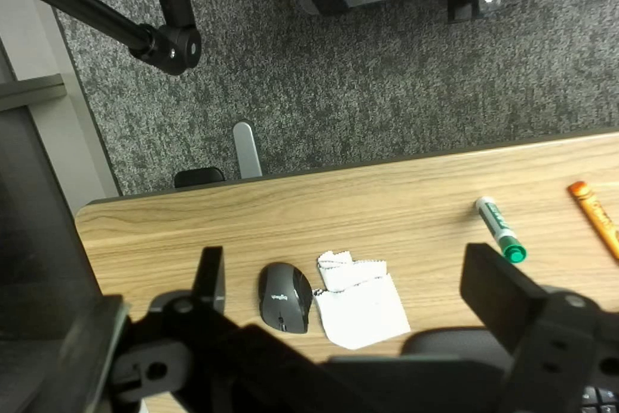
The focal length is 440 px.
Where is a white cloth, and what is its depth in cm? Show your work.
Position in the image: (360, 306)
Opposite edges: (318, 308), (393, 283)
Apparent span = √((393 − 318)² + (308 − 283)²) = 79 px
Actual span ≈ 10.1 cm
Distance from the camera = focal length × actual span / apparent span = 440 × 10.1 / 79 = 56.3 cm
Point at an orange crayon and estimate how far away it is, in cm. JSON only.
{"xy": [602, 223], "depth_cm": 45.3}
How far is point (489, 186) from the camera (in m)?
0.479
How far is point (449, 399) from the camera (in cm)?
8.6
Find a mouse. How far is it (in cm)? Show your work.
Position in the image: (283, 283)
Opposite edges: (279, 329), (289, 264)
Apparent span = √((289 − 279)² + (329 − 264)²) = 66 px
Actual span ≈ 8.7 cm
Distance from the camera = focal length × actual span / apparent span = 440 × 8.7 / 66 = 58.0 cm
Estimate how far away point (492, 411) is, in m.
0.081
